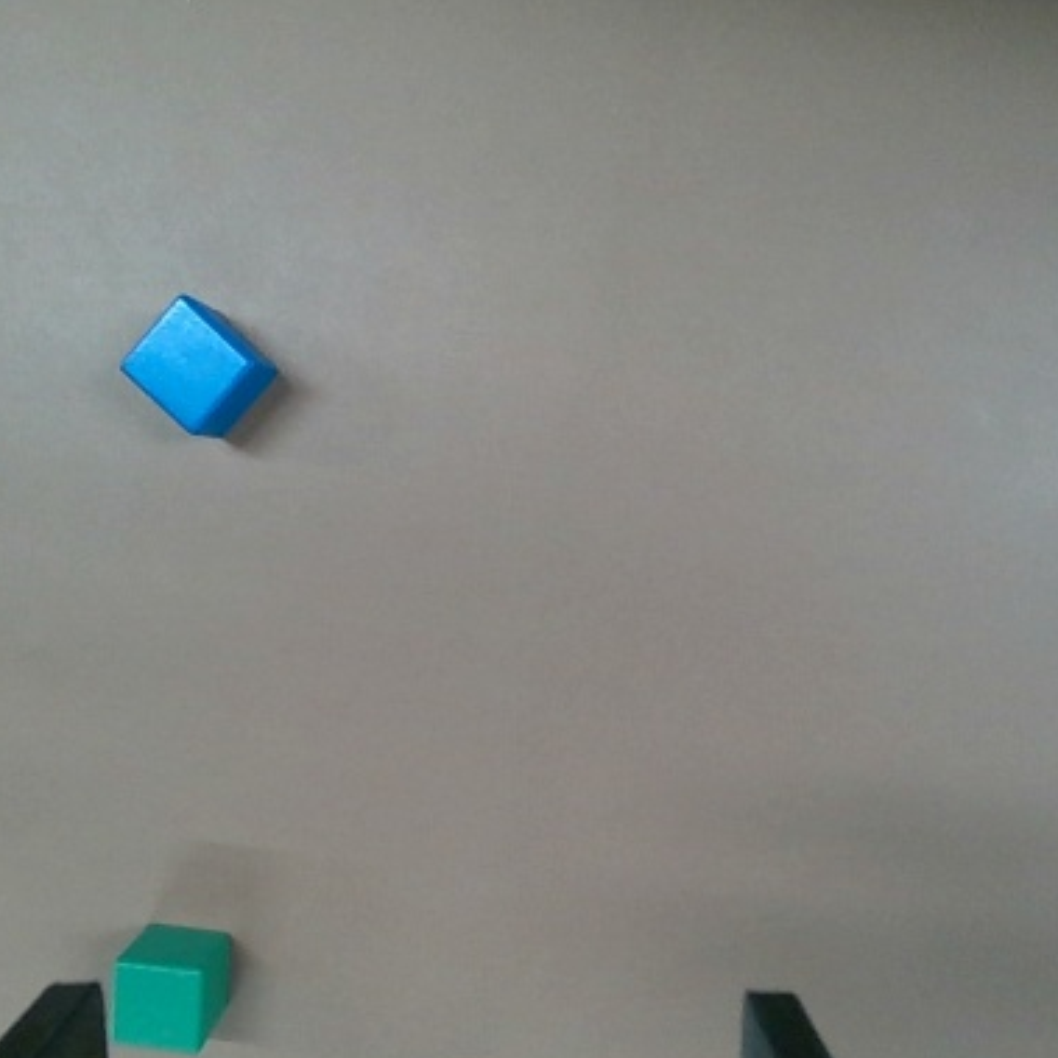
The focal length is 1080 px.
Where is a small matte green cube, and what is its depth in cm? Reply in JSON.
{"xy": [174, 975], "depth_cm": 57.4}
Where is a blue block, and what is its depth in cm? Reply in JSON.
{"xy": [194, 361], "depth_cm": 52.8}
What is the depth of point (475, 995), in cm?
62.3
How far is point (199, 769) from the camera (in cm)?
61.0
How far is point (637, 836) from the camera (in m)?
0.60
